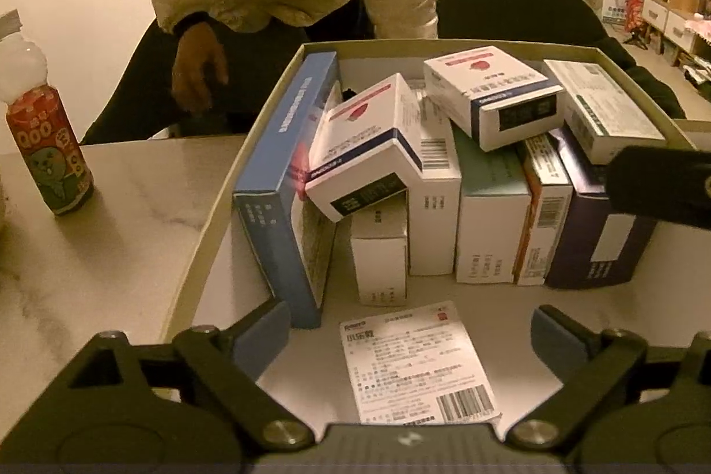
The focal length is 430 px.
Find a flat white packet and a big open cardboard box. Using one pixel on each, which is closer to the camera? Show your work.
Flat white packet: at (419, 364), depth: about 21.7 cm
Big open cardboard box: at (218, 219), depth: about 16.7 cm
Comparison: 16.7 < 21.7
Answer: big open cardboard box
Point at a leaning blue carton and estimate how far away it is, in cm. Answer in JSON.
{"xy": [287, 196], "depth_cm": 19.7}
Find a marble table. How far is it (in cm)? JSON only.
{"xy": [90, 219], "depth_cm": 32.2}
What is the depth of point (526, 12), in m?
0.689
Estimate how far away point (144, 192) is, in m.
0.352
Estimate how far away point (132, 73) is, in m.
0.659
